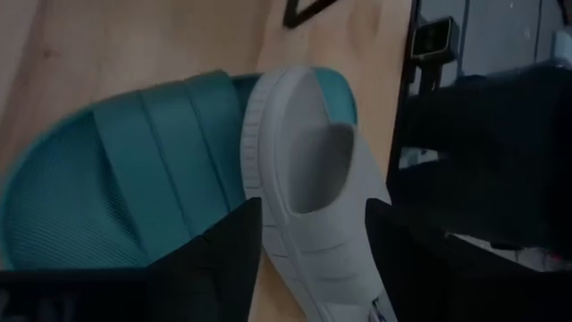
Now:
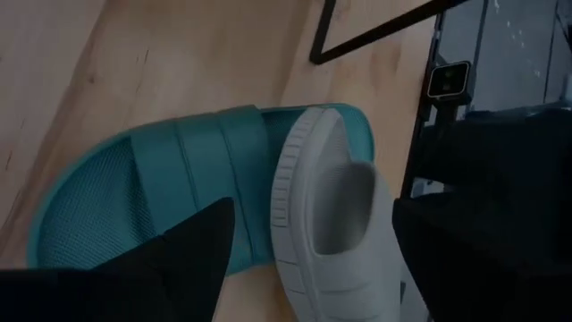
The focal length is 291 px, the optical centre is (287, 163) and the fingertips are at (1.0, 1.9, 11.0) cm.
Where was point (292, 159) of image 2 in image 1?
[257, 114]
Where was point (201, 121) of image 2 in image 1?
[167, 90]
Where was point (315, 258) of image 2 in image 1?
[293, 218]
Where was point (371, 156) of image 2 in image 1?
[353, 120]
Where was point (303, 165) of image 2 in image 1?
[269, 118]
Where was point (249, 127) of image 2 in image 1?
[219, 94]
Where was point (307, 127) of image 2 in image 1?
[271, 81]
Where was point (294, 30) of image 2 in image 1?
out of view
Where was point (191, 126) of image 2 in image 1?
[157, 96]
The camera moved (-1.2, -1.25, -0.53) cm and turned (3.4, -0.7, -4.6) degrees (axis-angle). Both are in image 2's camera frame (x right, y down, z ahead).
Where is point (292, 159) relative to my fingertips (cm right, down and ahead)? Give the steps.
Match in image 1: (257, 114)
Lens distortion: small
Without the rotation = (257, 114) rotated by (-3.4, 0.7, 4.6) degrees = (264, 130)
Disparity in y = 130 - 159 = -29 px
Pixels from centre = 130 - 163 = -33 px
Depth = (focal length * move down - pixels from centre * move ahead) / disparity = (291 * (-1.25) - (-33) * (-0.53)) / (-29) = (-363.75 - 17.49) / (-29) = -381.24 / (-29) = 13.1 cm
Right of the camera = (x - centre x) * depth / focal length = (292 - 287) * 13.1 / 291 = 0.2 cm
Down from the camera = (y - centre y) * depth / focal length = (159 - 163) * 13.1 / 291 = -0.2 cm
From the fingertips = (right, down, depth) - fingertips = (0.2, -0.2, 13.1) - (1.0, 1.9, 11.0) = (-0.8, -2.1, 2.1) cm
If I closed now, would that point be between the fingertips? no
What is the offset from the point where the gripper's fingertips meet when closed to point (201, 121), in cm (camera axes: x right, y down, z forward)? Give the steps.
Match in image 1: (167, 90)
Lens distortion: small
Without the rotation = (167, 90) rotated by (-3.4, 0.7, 4.6) degrees = (178, 99)
Disparity in x = 178 - 201 = -23 px
Pixels from centre = 178 - 287 = -109 px
Depth = (focal length * move right - pixels from centre * move ahead) / disparity = (291 * (-1.2) - (-109) * (-0.53)) / (-23) = (-349.2 - 57.77) / (-23) = -406.97 / (-23) = 17.7 cm
Right of the camera = (x - centre x) * depth / focal length = (201 - 287) * 17.7 / 291 = -5.2 cm
Down from the camera = (y - centre y) * depth / focal length = (121 - 163) * 17.7 / 291 = -2.6 cm
From the fingertips = (right, down, depth) - fingertips = (-5.2, -2.6, 17.7) - (1.0, 1.9, 11.0) = (-6.2, -4.5, 6.7) cm
If I closed now, would that point be between the fingertips? no
